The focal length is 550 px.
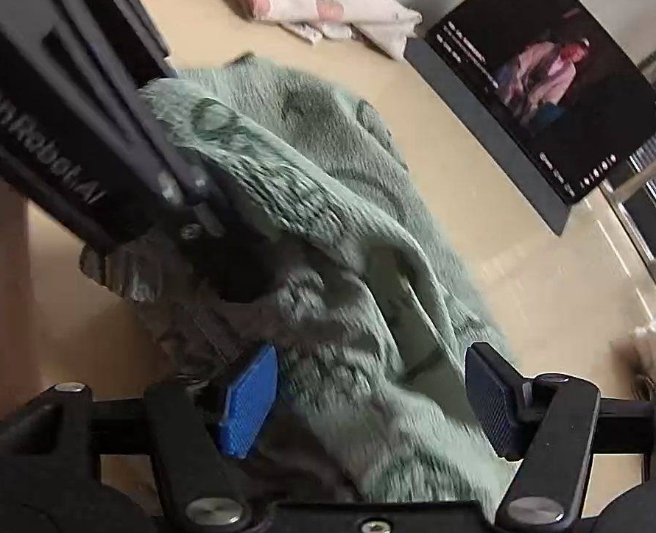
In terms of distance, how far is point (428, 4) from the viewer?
2.174 ft

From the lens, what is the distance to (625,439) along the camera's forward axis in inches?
3.25

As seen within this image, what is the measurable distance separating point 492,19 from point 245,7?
0.358m

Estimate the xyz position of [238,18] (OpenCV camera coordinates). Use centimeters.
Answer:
(-7.4, -19.4, 39.8)

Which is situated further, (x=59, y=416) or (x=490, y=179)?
(x=490, y=179)

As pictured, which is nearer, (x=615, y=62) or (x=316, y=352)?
(x=316, y=352)

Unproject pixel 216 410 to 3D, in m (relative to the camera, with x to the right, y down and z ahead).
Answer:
(-0.020, 0.026, 0.096)

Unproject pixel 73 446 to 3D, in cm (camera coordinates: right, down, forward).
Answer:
(-3.7, 2.6, 7.1)

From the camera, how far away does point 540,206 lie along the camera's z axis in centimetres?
56.4

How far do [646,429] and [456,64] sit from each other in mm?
628

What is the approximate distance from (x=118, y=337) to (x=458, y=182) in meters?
0.346

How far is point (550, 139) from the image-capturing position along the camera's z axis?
0.617 meters

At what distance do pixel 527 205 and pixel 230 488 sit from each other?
1.754 ft

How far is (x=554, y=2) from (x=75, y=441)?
703 millimetres

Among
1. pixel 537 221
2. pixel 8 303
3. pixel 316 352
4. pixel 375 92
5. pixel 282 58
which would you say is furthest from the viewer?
pixel 537 221

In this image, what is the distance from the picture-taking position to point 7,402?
165 millimetres

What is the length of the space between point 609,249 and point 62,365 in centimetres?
65.4

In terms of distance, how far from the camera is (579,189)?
2.021 ft

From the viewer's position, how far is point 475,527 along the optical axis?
0.056 m

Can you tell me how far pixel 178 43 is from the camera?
1.095ft

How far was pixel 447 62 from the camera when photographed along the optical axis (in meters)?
0.636

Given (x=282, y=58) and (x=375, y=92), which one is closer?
(x=282, y=58)

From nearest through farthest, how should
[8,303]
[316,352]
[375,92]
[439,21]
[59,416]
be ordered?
[59,416] → [316,352] → [8,303] → [375,92] → [439,21]
